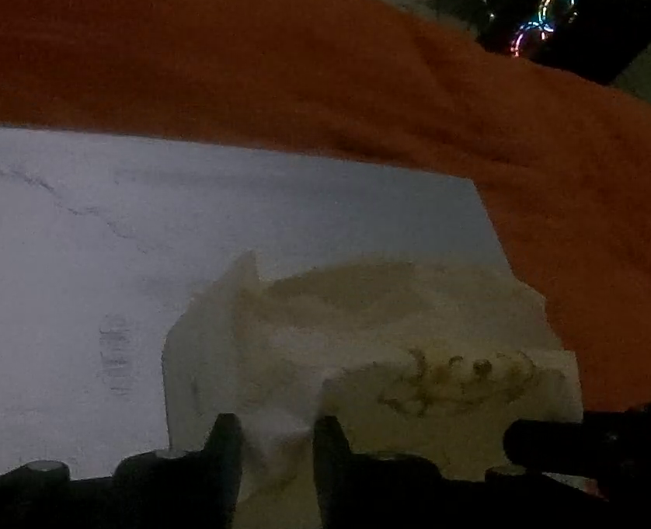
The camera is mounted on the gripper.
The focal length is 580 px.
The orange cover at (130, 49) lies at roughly 35.6cm from the camera.
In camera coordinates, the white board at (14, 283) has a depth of 21.7cm.
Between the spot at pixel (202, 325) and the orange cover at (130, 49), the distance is 26.9cm.
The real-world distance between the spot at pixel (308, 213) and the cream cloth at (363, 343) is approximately 15.8cm.
